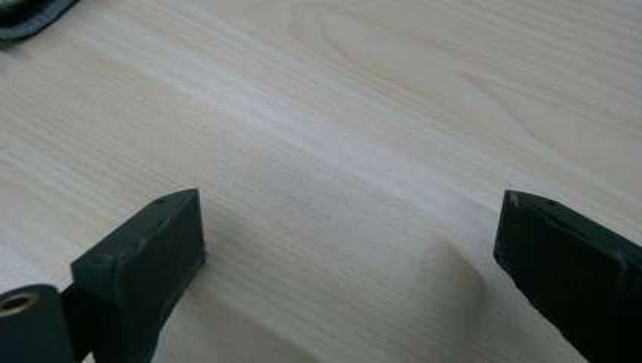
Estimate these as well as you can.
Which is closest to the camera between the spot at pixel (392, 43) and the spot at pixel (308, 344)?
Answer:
spot at pixel (308, 344)
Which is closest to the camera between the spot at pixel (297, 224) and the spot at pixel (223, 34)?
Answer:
spot at pixel (297, 224)
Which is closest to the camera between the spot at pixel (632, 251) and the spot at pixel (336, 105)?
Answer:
spot at pixel (632, 251)
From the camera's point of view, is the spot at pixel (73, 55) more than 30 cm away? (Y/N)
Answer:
N.
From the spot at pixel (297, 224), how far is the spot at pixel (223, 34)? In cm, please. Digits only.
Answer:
9.4
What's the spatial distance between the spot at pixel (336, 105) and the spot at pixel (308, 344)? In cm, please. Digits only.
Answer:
8.6
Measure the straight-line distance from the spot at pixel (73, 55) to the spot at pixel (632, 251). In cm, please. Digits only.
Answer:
18.6
